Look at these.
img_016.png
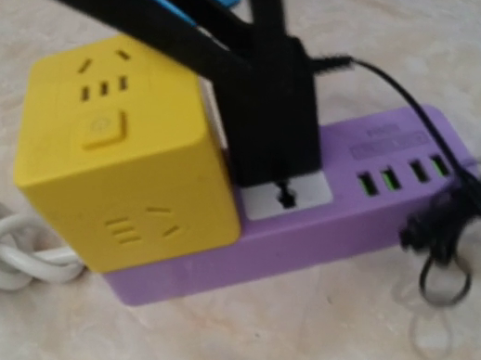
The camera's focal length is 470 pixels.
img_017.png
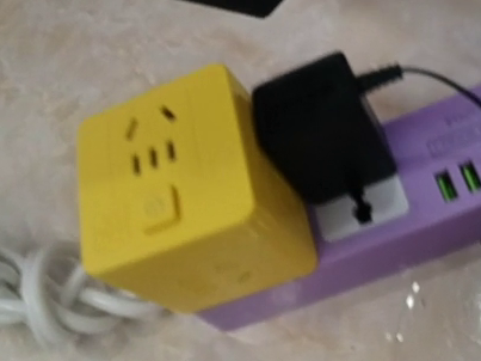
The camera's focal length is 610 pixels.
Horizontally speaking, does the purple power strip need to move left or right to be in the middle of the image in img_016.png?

left

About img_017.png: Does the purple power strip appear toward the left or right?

right

